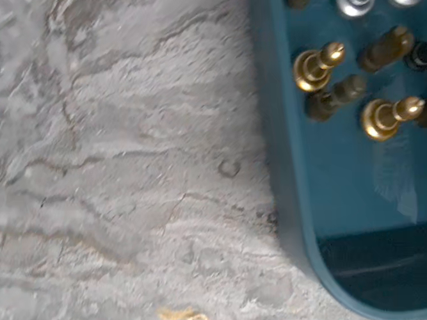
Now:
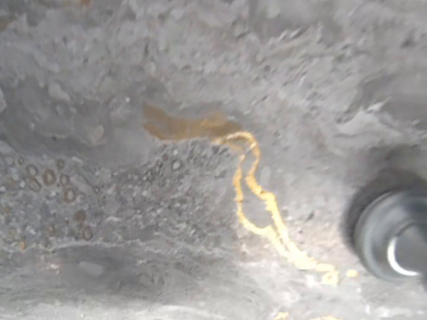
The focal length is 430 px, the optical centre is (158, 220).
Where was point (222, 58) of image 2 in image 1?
[189, 285]
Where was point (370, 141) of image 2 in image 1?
[255, 314]
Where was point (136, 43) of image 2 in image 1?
[153, 281]
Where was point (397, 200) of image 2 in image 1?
out of view
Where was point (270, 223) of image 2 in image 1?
out of view
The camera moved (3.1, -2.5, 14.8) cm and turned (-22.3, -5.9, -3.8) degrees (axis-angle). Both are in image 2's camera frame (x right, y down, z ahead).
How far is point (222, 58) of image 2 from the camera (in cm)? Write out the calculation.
In image 1: (189, 285)
Lens distortion: small, but non-square pixels can throw off triangulation
Depth ≈ 10.9 cm
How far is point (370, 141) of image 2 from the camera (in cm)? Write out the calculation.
In image 1: (255, 314)
Lens distortion: small, but non-square pixels can throw off triangulation
Depth ≈ 11.5 cm
